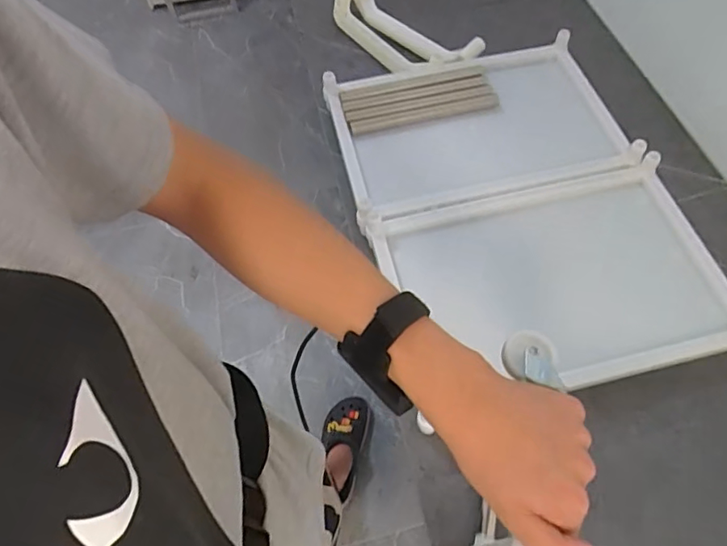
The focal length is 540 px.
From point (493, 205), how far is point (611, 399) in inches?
11.92

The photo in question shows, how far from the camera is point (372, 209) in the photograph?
73.8cm

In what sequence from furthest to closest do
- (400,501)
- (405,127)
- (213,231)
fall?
1. (400,501)
2. (405,127)
3. (213,231)

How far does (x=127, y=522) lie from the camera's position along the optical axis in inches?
9.36

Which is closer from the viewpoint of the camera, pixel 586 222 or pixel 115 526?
pixel 115 526

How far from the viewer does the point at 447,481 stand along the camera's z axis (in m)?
0.626

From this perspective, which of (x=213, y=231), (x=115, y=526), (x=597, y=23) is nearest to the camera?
(x=115, y=526)

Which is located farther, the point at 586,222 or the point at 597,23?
the point at 597,23

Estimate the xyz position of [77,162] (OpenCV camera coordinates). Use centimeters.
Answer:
(-15.2, -5.9, 28.9)

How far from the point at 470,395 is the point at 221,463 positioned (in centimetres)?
16.1

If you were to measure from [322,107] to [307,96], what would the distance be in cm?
91.5

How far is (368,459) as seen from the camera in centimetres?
132.6

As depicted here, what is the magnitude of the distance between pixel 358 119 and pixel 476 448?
2.115ft

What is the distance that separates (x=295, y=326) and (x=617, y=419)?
942 mm

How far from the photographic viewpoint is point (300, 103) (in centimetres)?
179.9

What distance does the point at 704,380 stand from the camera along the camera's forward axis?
26.54 inches

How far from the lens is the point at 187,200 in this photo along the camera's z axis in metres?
0.349

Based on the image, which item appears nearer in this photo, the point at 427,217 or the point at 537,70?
the point at 427,217

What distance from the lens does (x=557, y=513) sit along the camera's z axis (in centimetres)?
32.1

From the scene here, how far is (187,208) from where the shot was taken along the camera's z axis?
35.5cm

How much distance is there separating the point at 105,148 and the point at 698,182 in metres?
0.865

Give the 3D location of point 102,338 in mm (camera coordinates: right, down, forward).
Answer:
(-121, 30, 256)

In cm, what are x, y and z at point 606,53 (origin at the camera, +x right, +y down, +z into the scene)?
(46.7, -42.1, 99.4)
